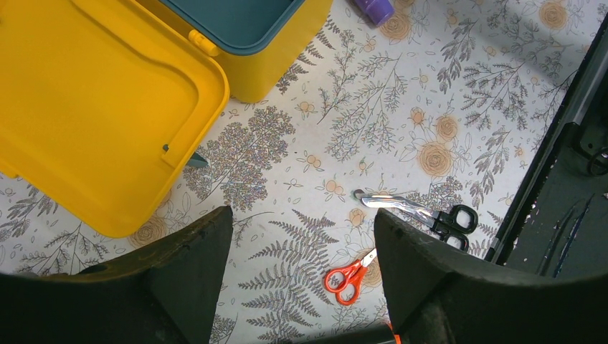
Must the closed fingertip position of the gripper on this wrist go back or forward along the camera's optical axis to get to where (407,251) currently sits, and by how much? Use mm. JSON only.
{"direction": "back", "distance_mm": 48}

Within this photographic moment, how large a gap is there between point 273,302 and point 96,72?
26.6 cm

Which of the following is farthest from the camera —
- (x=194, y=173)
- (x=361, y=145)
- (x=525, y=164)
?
(x=525, y=164)

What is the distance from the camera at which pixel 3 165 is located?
23.2 cm

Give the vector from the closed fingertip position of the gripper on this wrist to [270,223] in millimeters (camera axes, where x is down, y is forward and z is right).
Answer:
(33, 181, -35)

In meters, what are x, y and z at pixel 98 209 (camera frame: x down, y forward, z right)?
(0.028, 0.247, -0.168)

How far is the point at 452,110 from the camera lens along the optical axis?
36.9cm

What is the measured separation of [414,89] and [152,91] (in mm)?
282

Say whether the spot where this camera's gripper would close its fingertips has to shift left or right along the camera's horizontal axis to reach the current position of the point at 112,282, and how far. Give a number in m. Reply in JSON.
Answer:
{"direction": "left", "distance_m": 0.036}

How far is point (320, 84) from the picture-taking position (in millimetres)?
353

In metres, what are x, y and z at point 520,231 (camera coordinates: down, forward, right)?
(0.067, 0.363, 0.257)

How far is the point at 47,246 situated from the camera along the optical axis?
301mm

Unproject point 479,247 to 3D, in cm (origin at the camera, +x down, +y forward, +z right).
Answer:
(8.4, 35.6, 20.2)

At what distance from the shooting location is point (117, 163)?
0.825 feet

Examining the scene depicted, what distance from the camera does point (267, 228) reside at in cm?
32.9

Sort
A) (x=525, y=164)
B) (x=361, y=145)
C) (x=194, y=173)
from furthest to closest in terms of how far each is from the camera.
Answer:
(x=525, y=164)
(x=361, y=145)
(x=194, y=173)

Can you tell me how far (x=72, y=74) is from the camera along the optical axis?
9.72 inches

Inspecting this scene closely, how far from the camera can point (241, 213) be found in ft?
1.074

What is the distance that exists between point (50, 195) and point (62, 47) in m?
0.118

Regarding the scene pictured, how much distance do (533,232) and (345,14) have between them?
0.344m

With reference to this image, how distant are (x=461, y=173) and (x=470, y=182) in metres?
0.015

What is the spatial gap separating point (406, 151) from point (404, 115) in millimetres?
44

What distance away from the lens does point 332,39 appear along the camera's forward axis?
36.0 centimetres

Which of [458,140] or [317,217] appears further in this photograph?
[458,140]

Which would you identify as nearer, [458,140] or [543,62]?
[458,140]

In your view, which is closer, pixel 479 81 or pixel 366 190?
pixel 366 190

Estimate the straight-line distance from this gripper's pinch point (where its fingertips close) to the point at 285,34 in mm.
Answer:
158
